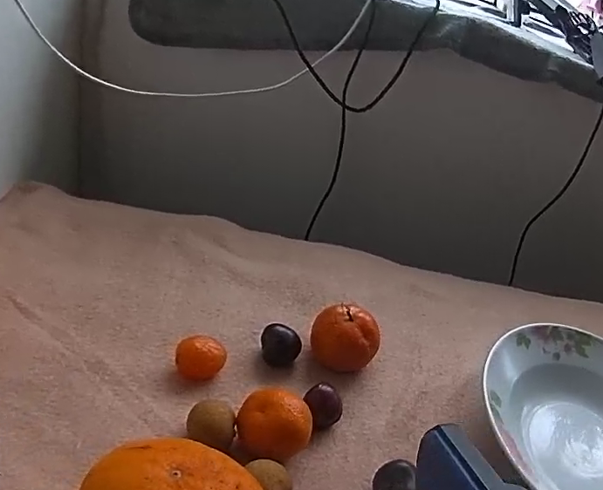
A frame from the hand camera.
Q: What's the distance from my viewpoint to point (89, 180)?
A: 22.4 inches.
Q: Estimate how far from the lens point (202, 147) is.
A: 21.3 inches.
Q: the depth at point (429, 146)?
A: 20.7 inches.
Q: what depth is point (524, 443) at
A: 11.2 inches.
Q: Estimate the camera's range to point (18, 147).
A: 15.9 inches.
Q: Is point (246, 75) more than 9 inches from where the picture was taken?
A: Yep.
